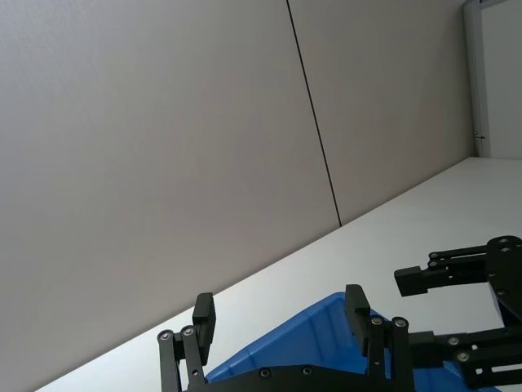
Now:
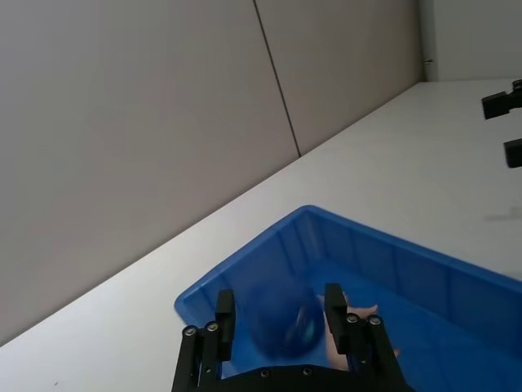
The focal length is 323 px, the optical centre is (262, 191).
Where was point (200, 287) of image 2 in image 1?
[228, 368]
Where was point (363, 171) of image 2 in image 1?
[404, 252]
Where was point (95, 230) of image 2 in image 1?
[140, 284]
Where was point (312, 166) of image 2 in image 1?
[352, 238]
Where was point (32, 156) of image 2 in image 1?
[97, 214]
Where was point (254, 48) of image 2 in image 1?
[303, 124]
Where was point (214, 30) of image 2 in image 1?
[268, 108]
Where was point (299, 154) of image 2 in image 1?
[340, 224]
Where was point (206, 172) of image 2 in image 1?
[248, 236]
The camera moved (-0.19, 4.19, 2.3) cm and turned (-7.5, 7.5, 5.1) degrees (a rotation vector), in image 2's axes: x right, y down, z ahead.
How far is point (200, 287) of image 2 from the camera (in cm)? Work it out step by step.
Same point in image 1: (228, 368)
Lens distortion: small
With the camera's turn undone = (228, 368) rotated by (7.5, -7.5, -5.1) degrees = (201, 323)
Parallax in y = 323 − 287 = 36 px
Pixels from centre = 323 − 191 = 132 px
Depth = (focal length × move down − pixels from centre × move ahead) / parallax = (323 × 4.19 − 132 × 2.3) / 36 = (1353.37 − 303.6) / 36 = 1049.77 / 36 = 29.2 cm
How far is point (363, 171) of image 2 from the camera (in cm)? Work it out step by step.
Same point in image 1: (404, 252)
Lens distortion: small
With the camera's turn undone = (404, 252) rotated by (7.5, -7.5, -5.1) degrees = (357, 197)
Parallax in y = 197 − 171 = 26 px
Pixels from centre = 197 − 191 = 6 px
Depth = (focal length × move down − pixels from centre × move ahead) / parallax = (323 × 4.19 − 6 × 2.3) / 26 = (1353.37 − 13.8) / 26 = 1339.57 / 26 = 51.5 cm
